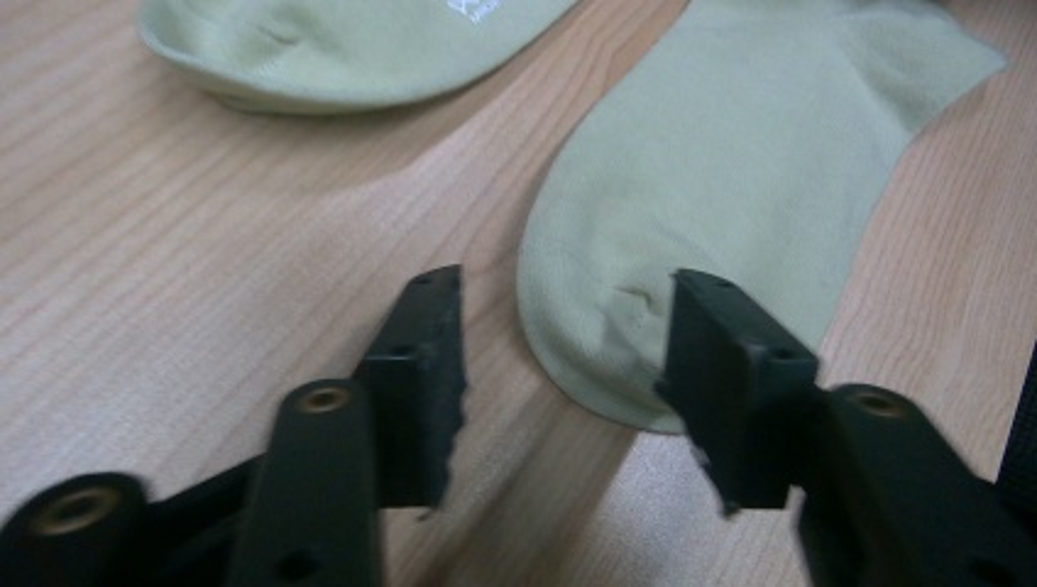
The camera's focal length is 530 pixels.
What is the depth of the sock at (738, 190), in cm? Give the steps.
Real span: about 7.5 cm
Edges: (603, 101), (849, 264)
Span in the image = sqrt((849 - 603)^2 + (264 - 101)^2) = 295 px
Distance = focal length * real span / span in the image = 530 * 7.5 / 295 = 13.5 cm
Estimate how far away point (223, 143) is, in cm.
11.8
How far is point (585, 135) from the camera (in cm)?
12.9
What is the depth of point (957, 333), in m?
0.132
